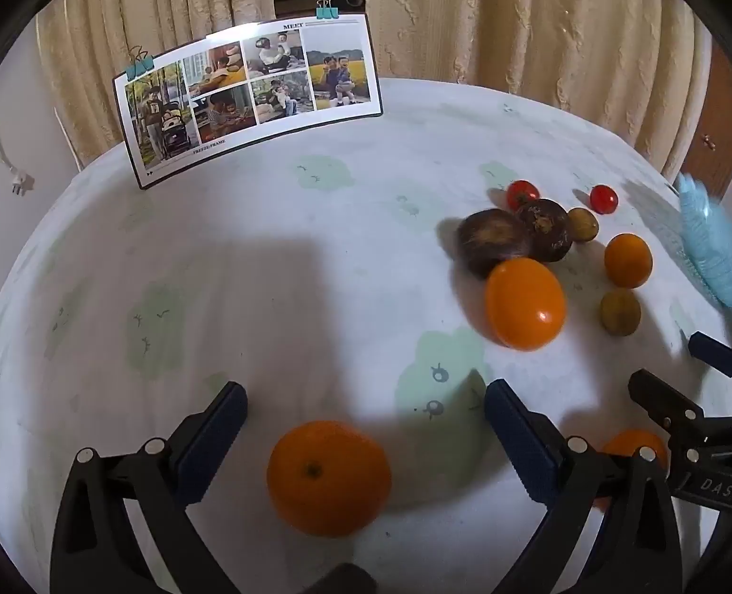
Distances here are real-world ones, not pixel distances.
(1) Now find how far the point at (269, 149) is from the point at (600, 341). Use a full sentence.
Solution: Between the point at (600, 341) and the point at (269, 149), the distance is 0.309 m.
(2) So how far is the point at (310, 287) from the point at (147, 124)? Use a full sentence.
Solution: The direct distance between the point at (310, 287) and the point at (147, 124) works out to 0.267 m.
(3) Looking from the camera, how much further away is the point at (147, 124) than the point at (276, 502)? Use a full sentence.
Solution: The depth of the point at (147, 124) exceeds that of the point at (276, 502) by 0.129 m.
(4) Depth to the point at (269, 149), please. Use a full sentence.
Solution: Judging by eye, the point at (269, 149) is 0.250 m from the camera.
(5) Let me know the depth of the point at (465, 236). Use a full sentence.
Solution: In camera coordinates, the point at (465, 236) has a depth of 0.147 m.
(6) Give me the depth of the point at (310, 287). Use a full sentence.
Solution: The point at (310, 287) is at a depth of 0.144 m.
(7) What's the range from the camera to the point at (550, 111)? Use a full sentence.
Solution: The camera's distance to the point at (550, 111) comes out to 0.356 m.
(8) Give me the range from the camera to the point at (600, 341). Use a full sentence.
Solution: The camera depth at the point at (600, 341) is 0.121 m.
